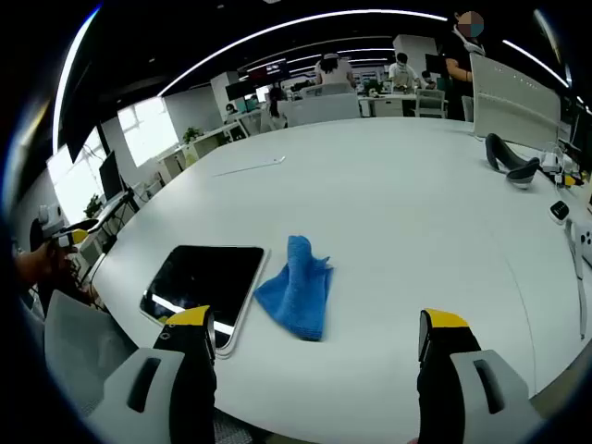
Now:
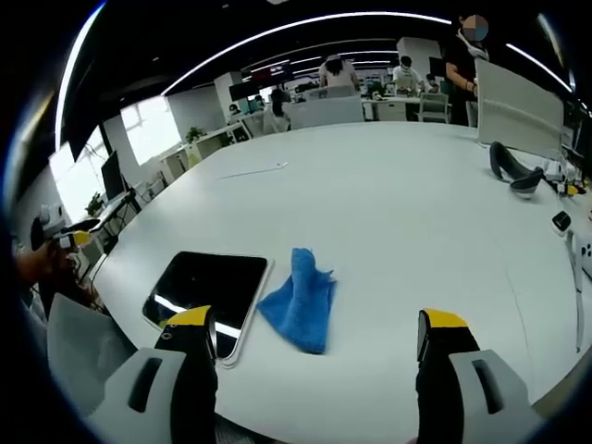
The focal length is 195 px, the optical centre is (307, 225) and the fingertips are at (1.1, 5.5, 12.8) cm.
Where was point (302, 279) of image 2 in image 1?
[298, 265]
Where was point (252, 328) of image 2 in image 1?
[249, 316]
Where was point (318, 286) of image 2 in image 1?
[314, 273]
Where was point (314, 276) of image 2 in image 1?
[310, 262]
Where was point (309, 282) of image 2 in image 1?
[305, 269]
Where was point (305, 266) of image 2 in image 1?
[301, 253]
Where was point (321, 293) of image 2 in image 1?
[317, 280]
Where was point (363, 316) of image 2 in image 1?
[360, 303]
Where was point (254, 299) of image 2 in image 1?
[251, 287]
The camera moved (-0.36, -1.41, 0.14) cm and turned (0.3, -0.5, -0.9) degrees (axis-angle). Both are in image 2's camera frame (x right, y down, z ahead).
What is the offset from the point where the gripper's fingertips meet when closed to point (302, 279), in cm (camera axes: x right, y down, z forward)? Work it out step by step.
In image 1: (298, 265)
Lens distortion: too large to triangulate
Estimated depth ~ 21.1 cm
Right of the camera ~ -0.6 cm
Down from the camera ~ 6.1 cm
Offset = (right, down, depth) - fingertips = (-0.6, 6.1, 21.1) - (1.1, 5.5, 12.8) = (-1.7, 0.6, 8.3) cm
Between the fingers? no
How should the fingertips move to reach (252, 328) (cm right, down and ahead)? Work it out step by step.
In image 1: (249, 316)
Lens distortion: too large to triangulate
Estimated depth ~ 19.8 cm
Right of the camera ~ -6.4 cm
Down from the camera ~ 12.1 cm
Offset = (right, down, depth) - fingertips = (-6.4, 12.1, 19.8) - (1.1, 5.5, 12.8) = (-7.5, 6.6, 7.0) cm
Between the fingers? no
